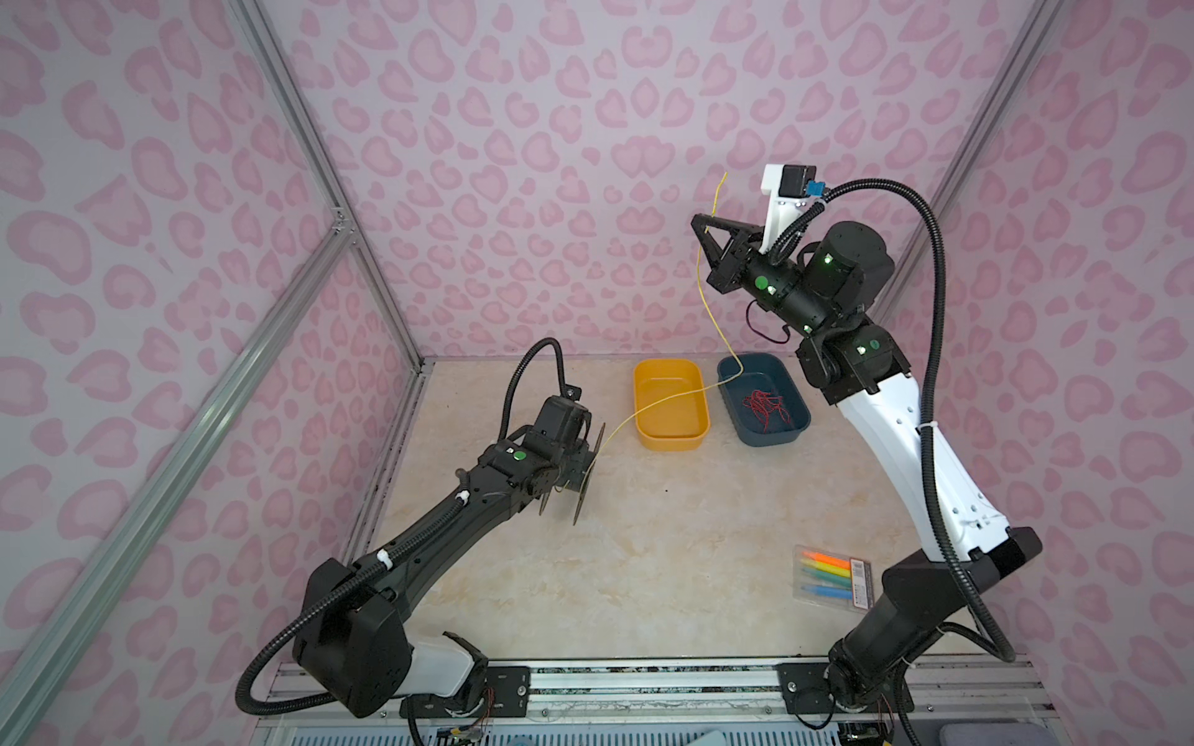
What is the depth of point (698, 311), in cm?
116.6
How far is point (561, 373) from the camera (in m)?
0.705
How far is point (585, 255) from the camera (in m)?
1.042
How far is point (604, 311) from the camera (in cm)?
115.5
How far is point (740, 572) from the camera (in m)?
0.875
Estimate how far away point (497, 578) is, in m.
0.869
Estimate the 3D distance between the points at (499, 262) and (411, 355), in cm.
37.9
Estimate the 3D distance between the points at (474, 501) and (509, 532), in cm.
44.5
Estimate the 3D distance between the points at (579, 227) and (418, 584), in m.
0.778
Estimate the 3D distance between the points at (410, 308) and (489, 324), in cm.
19.1
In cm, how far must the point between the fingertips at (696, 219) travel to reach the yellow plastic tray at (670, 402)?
30.5
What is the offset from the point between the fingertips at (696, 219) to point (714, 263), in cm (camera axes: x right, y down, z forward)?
2.0, 6.1, -1.8
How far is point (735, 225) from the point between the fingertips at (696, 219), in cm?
6.7
